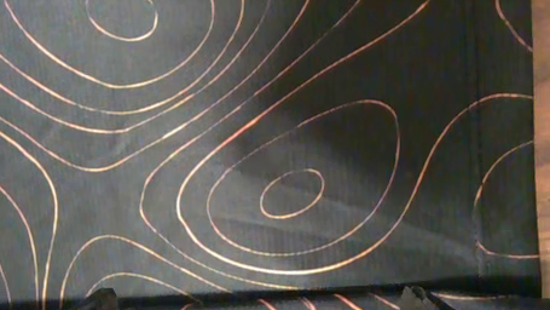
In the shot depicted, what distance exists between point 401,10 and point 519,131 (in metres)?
0.056

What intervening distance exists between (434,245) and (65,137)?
14.8 cm

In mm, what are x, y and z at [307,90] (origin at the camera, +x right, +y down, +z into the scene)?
(11, -23, 142)

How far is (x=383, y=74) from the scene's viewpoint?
0.138m

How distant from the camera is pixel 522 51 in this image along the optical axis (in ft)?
0.432

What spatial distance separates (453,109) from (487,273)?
5.9 cm

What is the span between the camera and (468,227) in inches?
5.47

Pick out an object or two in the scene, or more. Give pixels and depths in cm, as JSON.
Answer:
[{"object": "cloth", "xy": [272, 177], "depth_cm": 14.6}]

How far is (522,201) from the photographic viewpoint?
0.136 metres

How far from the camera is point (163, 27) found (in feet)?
0.479

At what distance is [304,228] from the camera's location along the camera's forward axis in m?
0.146

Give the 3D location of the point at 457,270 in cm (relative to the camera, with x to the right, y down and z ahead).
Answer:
(6.5, 4.1, 14.1)

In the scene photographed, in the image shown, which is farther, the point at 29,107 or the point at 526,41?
the point at 29,107

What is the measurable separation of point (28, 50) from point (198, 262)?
0.356 ft

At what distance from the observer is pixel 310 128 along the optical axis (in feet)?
0.468

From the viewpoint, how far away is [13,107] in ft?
0.513
